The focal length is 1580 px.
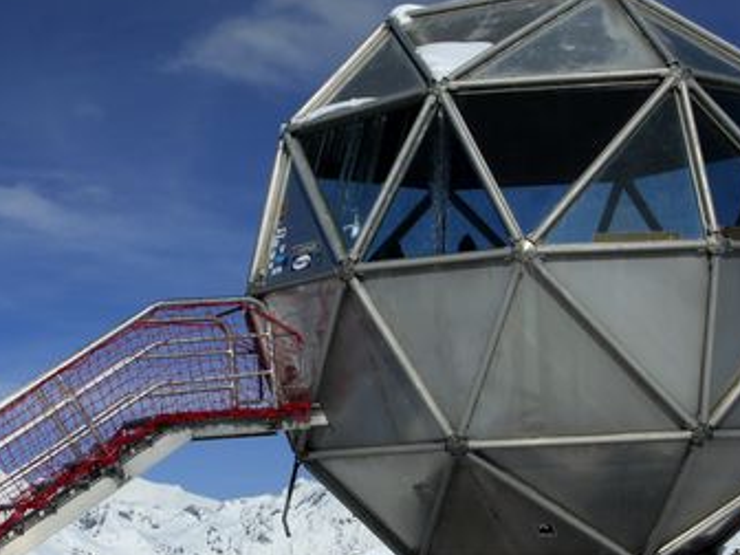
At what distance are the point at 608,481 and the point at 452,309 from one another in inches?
114

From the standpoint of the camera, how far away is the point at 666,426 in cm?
1926

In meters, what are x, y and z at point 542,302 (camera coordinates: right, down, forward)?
(2.04, 0.30, 18.93)

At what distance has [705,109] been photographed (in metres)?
20.1

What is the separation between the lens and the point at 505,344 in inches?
751

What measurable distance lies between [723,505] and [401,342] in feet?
15.8

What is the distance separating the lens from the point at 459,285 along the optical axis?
19305 millimetres

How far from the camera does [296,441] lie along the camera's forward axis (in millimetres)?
21613

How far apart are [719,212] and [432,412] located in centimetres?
426

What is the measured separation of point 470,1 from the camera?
71.9 feet

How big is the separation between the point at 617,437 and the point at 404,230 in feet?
12.2

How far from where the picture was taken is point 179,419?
21.2 meters

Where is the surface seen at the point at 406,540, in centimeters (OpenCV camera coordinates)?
(50, 359, 2154)

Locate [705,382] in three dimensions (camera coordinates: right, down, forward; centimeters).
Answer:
(402, 126, 1925)

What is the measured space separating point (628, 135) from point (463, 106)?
206cm

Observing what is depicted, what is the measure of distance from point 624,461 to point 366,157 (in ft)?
17.2

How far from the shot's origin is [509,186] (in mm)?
19685

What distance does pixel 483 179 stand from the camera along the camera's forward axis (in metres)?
19.1
